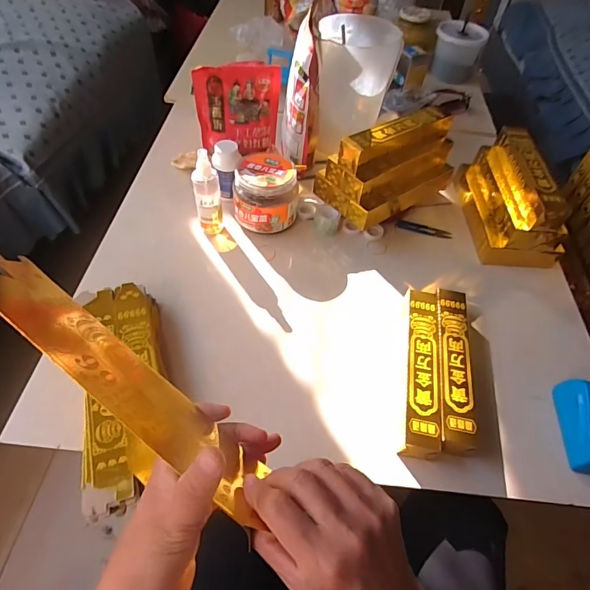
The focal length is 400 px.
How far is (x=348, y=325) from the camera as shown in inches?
23.76

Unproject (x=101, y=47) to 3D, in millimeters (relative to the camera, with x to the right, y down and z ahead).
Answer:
(-643, -825, 1323)

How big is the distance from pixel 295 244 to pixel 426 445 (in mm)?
386

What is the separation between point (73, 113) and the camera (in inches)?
46.61

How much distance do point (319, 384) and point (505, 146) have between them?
55.7 centimetres

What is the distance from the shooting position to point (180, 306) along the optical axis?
600 mm

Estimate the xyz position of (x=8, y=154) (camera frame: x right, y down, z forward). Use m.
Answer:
(-0.738, -0.362, 1.023)

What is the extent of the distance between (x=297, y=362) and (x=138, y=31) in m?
1.566

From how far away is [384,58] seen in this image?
726mm

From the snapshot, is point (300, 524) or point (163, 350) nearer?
point (300, 524)

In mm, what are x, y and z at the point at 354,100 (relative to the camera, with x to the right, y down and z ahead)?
(113, -372, 760)

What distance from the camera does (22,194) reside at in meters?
1.024

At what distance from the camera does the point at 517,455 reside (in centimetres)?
52.1

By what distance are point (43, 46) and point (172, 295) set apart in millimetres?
1129

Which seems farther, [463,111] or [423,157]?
[463,111]

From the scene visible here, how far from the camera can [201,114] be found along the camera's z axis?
703 mm

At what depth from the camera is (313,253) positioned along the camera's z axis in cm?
69.2

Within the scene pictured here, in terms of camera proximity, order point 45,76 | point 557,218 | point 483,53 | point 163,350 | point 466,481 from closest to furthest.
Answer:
point 466,481 → point 163,350 → point 557,218 → point 45,76 → point 483,53

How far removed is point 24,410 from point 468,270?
0.689m

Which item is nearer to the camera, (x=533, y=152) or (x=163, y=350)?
(x=163, y=350)

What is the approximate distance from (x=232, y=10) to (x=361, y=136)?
0.845 meters

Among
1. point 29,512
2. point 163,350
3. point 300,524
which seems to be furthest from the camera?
point 29,512

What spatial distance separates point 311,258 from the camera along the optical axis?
2.251 ft
